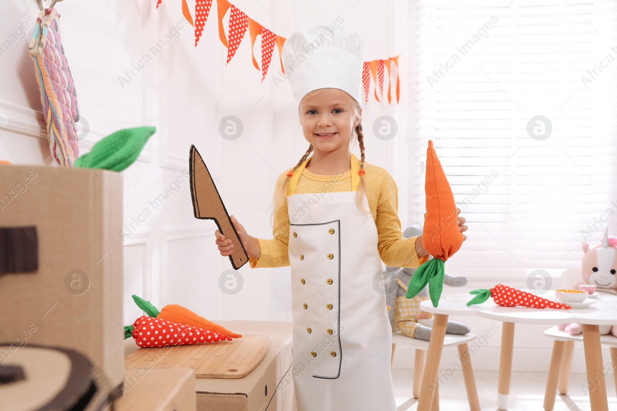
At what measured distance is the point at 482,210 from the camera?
2312 millimetres

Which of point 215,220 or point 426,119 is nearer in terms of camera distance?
point 215,220

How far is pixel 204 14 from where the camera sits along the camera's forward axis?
1.51 metres

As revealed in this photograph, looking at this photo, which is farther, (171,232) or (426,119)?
(426,119)

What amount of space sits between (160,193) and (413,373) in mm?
1528

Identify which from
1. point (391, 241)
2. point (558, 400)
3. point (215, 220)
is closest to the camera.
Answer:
point (215, 220)

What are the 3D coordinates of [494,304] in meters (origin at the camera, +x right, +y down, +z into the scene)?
(0.68, 0.36, 1.54)

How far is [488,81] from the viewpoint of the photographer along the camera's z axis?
230cm

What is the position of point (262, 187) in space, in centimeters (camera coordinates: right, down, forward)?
(-24, -10, 217)

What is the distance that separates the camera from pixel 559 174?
227 centimetres

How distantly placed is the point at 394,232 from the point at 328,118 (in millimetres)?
319

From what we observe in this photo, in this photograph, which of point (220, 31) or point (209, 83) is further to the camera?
point (209, 83)

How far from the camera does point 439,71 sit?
7.61ft

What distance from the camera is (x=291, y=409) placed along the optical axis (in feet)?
3.91

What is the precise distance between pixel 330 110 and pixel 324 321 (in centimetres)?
49

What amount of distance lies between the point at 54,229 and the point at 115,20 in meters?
1.09

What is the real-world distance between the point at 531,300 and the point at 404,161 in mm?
1079

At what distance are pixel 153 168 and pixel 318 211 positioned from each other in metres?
0.70

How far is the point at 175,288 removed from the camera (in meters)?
1.57

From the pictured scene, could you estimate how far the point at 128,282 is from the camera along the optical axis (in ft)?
3.99

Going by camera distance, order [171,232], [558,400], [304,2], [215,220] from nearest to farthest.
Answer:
1. [215,220]
2. [171,232]
3. [558,400]
4. [304,2]

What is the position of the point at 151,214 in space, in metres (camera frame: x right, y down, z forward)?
(-0.52, 0.03, 1.38)

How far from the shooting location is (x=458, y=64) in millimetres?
2316
